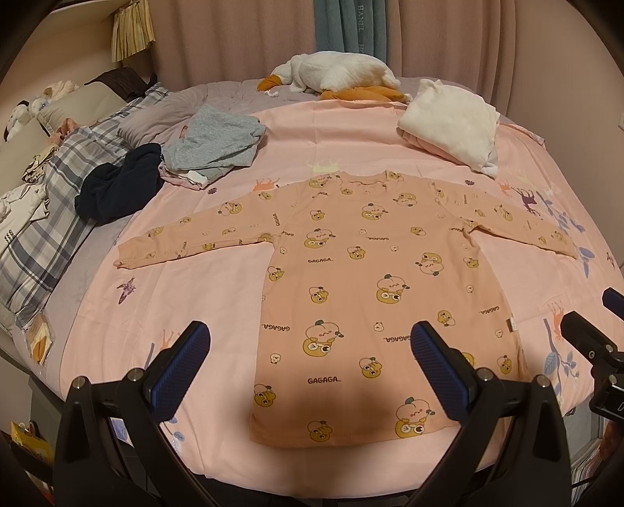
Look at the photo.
Is the spot at pixel column 296, row 404 more than 130 millimeters from where the picture was taken? Return a boolean.

true

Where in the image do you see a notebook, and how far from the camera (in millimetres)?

This photo doesn't show any notebook.

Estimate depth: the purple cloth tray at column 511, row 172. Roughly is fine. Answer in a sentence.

I don't see the purple cloth tray anywhere in the frame.

How far back from the lens is the spot at pixel column 328, row 444? Roughly is fine. Answer in a sentence.

The spot at pixel column 328, row 444 sits about 189 millimeters away.

